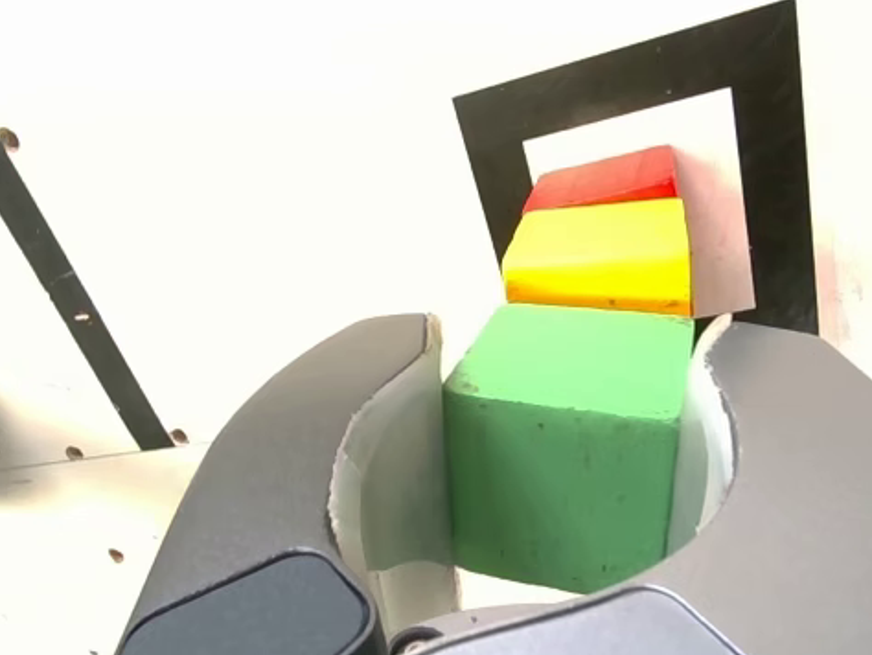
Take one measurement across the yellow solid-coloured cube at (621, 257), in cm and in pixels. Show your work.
Physical size ≈ 4.0 cm
Edges: (504, 257), (688, 257)
Size in pixels = 688 − 504 = 184 px
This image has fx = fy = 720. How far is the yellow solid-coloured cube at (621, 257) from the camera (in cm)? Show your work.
Depth = focal length × physical size / size in pixels = 720 × 4.0 / 184 = 15.7 cm
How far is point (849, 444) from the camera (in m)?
0.075
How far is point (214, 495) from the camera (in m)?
0.083
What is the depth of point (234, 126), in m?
0.243
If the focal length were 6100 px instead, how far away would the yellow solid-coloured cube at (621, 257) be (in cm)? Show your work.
Depth = focal length × physical size / size in pixels = 6100 × 4.0 / 184 = 132.6 cm
